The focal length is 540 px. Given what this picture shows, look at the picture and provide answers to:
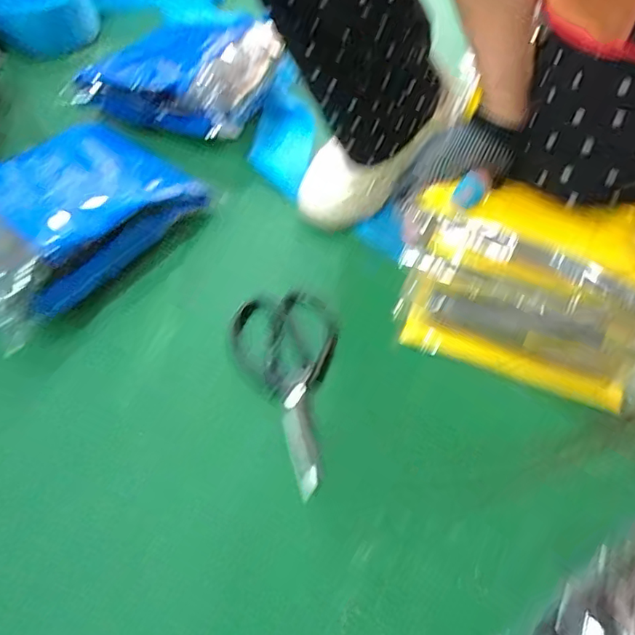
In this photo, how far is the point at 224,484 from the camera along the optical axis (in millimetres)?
481

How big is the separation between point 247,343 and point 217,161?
258 millimetres

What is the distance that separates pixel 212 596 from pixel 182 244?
35.5 cm

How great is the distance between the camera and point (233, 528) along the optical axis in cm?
46.3

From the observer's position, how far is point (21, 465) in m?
0.496

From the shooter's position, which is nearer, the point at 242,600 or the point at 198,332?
the point at 242,600

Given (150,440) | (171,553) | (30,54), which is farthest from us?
(30,54)

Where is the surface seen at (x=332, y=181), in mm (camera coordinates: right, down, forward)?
(18, -160, 617)

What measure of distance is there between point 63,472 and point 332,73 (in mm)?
426

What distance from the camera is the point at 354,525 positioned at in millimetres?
463

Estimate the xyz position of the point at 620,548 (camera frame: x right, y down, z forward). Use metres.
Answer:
(0.208, 0.156, 0.381)

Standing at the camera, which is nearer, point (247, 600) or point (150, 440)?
point (247, 600)

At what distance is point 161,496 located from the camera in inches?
18.74

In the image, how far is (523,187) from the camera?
408mm

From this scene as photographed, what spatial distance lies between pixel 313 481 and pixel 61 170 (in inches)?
16.48

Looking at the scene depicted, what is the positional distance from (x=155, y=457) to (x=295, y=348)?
0.159m

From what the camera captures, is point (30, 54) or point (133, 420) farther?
point (30, 54)

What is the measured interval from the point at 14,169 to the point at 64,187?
58 mm

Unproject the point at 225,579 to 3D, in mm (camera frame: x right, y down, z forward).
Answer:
(-70, 199, 444)

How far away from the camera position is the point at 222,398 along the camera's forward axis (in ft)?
1.716

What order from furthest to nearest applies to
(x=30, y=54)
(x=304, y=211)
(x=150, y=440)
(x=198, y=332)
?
(x=30, y=54), (x=304, y=211), (x=198, y=332), (x=150, y=440)

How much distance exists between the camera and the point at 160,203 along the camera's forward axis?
60.6 centimetres

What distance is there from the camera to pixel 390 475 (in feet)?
1.608
